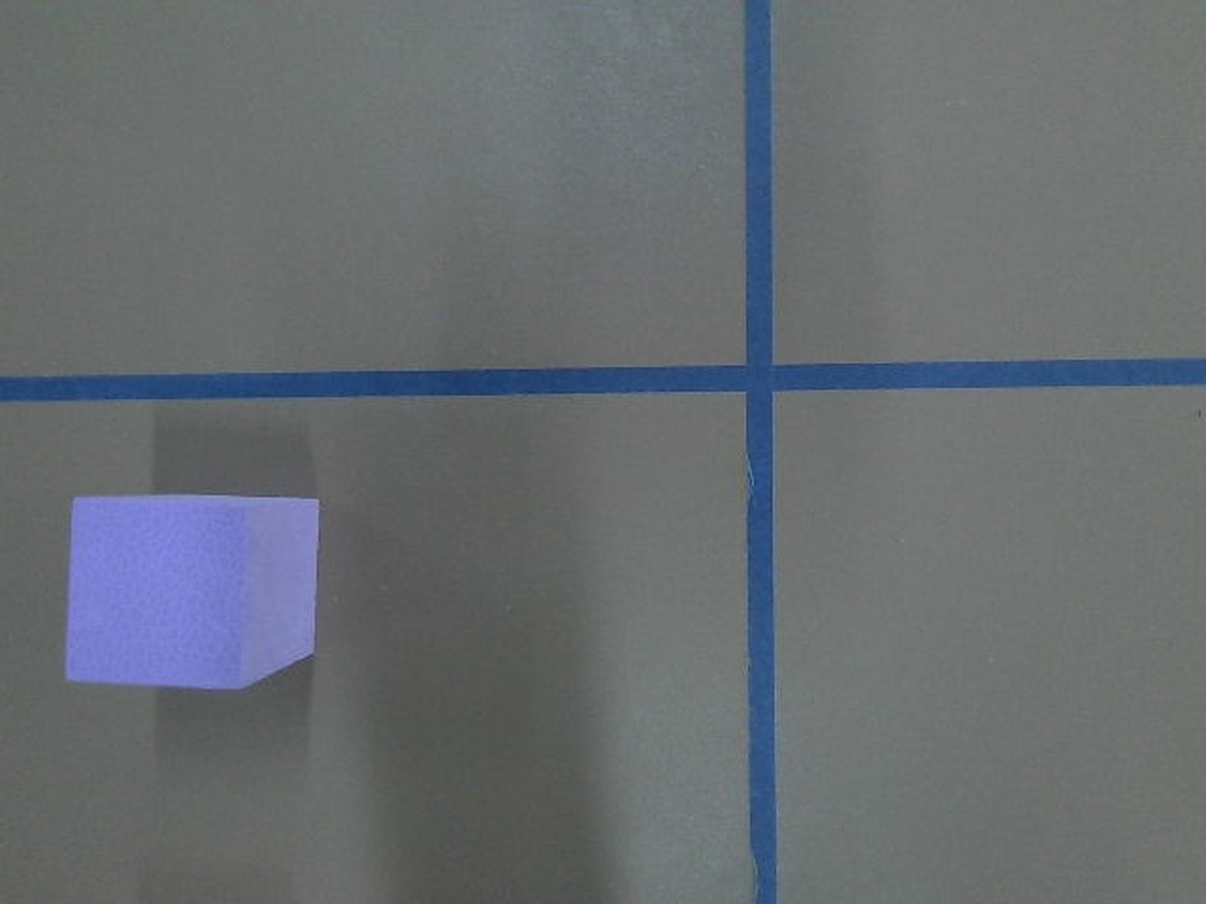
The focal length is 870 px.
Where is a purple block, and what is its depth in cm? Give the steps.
Position in the image: (189, 588)
Edge pixels: (189, 687), (195, 495)
Span in the image = √((195 − 189)² + (687 − 495)²) = 192 px
Actual span ≈ 6.3 cm
Distance from the camera = focal length × actual span ÷ span in the image = 870 × 6.3 ÷ 192 = 28.5 cm
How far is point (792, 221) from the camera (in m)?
0.335
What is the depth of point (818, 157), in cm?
33.4
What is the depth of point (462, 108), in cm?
34.2
